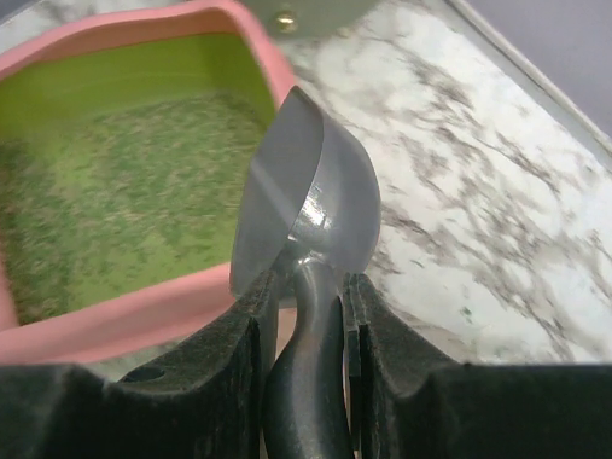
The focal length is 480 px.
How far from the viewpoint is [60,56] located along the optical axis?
42.6 cm

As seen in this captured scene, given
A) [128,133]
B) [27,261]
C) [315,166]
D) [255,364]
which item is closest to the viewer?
[255,364]

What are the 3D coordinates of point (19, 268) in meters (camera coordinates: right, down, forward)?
(-0.273, 0.037, 0.468)

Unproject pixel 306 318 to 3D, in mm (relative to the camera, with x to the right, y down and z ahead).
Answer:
(0, 24, 128)

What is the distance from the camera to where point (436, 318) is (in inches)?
19.61

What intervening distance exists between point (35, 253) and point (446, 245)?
421 millimetres

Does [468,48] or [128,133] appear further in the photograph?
[468,48]

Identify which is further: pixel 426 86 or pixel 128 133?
pixel 426 86

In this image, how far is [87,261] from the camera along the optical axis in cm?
48.6

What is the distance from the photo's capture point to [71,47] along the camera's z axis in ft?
1.361

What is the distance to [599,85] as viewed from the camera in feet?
1.775

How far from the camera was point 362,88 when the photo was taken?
560 millimetres

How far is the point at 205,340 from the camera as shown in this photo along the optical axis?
3.64 inches

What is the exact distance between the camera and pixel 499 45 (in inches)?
23.31

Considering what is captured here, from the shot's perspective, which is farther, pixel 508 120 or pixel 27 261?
pixel 508 120

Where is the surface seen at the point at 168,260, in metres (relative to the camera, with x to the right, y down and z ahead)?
(-0.138, 0.031, 0.489)

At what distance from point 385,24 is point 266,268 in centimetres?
51.8

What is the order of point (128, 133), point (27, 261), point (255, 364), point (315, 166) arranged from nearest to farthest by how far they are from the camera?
point (255, 364)
point (315, 166)
point (27, 261)
point (128, 133)

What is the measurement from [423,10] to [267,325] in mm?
591

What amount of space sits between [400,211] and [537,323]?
0.632 feet

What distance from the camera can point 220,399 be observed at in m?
0.068

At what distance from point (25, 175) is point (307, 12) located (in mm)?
338

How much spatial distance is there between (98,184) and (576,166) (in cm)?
54.8
